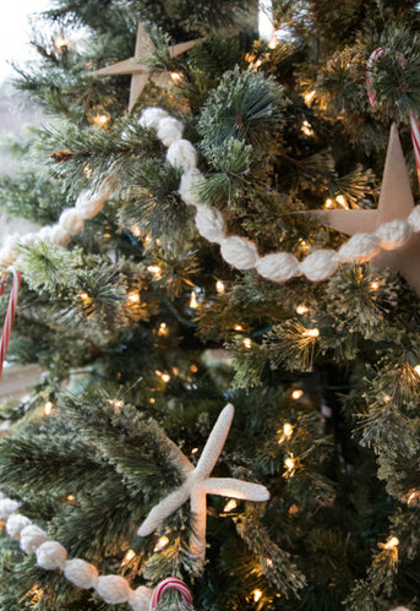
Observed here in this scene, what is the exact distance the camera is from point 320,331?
63 cm

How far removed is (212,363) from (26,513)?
28 cm

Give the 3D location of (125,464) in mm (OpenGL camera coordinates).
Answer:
(-73, -136, -608)

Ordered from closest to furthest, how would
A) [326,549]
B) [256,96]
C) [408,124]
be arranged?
1. [256,96]
2. [408,124]
3. [326,549]

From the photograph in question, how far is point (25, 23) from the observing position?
78 centimetres

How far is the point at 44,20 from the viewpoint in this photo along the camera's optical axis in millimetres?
757

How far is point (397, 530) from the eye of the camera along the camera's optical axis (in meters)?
0.66

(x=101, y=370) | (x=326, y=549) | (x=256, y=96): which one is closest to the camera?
(x=256, y=96)

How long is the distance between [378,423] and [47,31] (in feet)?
1.82

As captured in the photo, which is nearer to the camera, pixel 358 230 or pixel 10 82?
pixel 358 230

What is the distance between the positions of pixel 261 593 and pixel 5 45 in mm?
916

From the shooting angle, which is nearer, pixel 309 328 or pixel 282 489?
pixel 309 328

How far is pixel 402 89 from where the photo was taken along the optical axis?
53 cm

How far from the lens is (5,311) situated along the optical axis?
819 mm

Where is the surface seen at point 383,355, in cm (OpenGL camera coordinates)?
(16, -5, -66)

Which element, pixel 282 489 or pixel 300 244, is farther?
pixel 282 489

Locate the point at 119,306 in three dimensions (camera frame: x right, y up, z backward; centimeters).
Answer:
(-9, 0, -67)

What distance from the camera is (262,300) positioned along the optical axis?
67 cm

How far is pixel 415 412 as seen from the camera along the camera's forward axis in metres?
0.70

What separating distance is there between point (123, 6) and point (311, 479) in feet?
1.74

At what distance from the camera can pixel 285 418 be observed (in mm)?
717

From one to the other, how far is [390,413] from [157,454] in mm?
206

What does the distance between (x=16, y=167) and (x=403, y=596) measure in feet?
2.44
